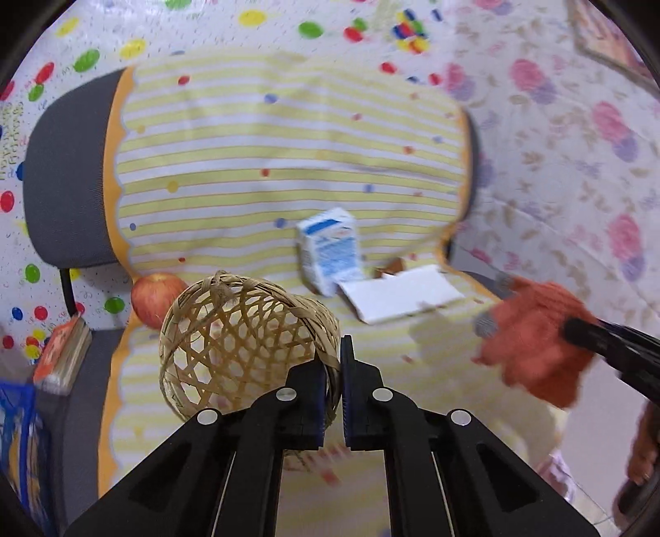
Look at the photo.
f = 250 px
Along the camera's viewing axis, point <360, 137> is 30.7 cm out.
As the crow flies, point <507, 98> to point <460, 376> is 69.7 cm.
Point <460, 376> lies at roughly 24.4 cm from the camera.
Judging by eye, point <368, 334> is 29.1 cm from the camera.
The distance between the lens and point <309, 402> is 7.5 cm.
Between point <487, 337> and point <320, 497>, the one that comes first in depth is point <320, 497>.
Relative to the camera, point <507, 98> sits at a depth of 41.9 cm.
